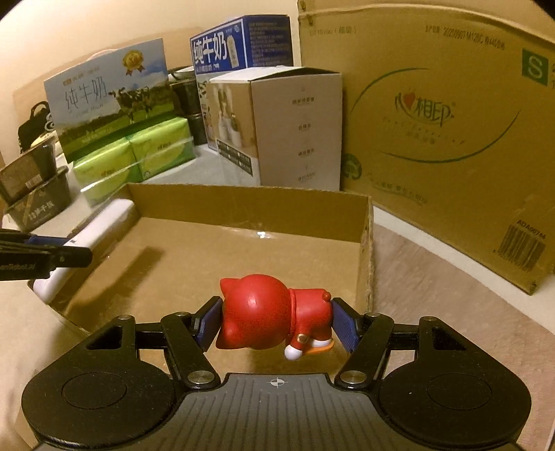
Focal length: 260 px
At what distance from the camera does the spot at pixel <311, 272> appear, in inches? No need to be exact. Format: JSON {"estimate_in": 10}
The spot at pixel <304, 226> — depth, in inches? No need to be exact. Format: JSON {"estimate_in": 12}
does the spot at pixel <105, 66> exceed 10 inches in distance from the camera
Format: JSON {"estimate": true}
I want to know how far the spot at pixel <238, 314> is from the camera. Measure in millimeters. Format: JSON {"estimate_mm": 120}
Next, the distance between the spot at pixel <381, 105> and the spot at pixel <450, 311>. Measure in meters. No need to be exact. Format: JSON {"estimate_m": 0.24}
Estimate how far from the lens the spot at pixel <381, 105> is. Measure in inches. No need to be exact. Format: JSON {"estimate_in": 10}
